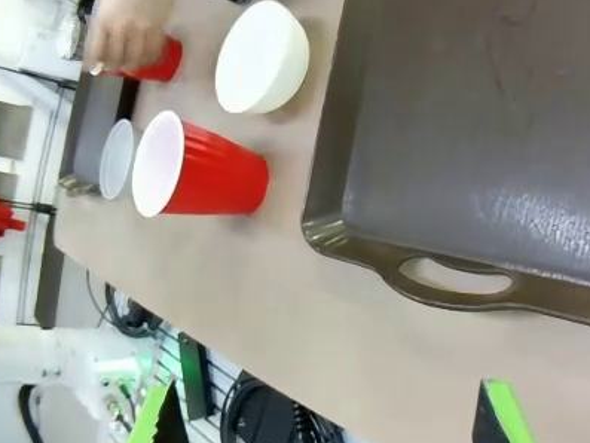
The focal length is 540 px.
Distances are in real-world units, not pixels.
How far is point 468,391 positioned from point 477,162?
155 mm

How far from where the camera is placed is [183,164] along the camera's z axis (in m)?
0.457

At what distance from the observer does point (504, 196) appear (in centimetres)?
33.3

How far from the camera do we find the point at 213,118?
64.5 centimetres

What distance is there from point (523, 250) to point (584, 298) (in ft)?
0.180

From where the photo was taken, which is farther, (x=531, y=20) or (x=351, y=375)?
(x=351, y=375)

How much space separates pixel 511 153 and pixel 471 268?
8.0cm

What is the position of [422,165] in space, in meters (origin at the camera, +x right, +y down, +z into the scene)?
(0.094, -0.041, 0.388)

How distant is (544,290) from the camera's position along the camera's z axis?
0.963 feet

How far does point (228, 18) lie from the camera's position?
662mm

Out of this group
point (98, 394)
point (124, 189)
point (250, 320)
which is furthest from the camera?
point (98, 394)

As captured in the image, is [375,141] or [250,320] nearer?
[375,141]

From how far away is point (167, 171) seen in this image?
0.510 m

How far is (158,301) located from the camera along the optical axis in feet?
2.238

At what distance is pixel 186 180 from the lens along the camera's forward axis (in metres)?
0.463

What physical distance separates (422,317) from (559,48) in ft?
0.687

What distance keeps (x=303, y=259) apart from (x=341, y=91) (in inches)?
5.92

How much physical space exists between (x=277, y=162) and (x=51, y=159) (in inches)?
142.95

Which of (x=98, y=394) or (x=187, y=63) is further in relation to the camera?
(x=98, y=394)

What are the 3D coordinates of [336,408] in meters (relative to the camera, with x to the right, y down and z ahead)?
(0.033, 0.151, 0.420)

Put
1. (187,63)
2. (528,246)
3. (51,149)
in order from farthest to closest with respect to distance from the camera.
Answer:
1. (51,149)
2. (187,63)
3. (528,246)

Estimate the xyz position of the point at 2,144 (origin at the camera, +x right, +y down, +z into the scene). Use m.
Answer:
(-2.079, -0.557, 3.431)

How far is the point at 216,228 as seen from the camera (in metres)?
0.600
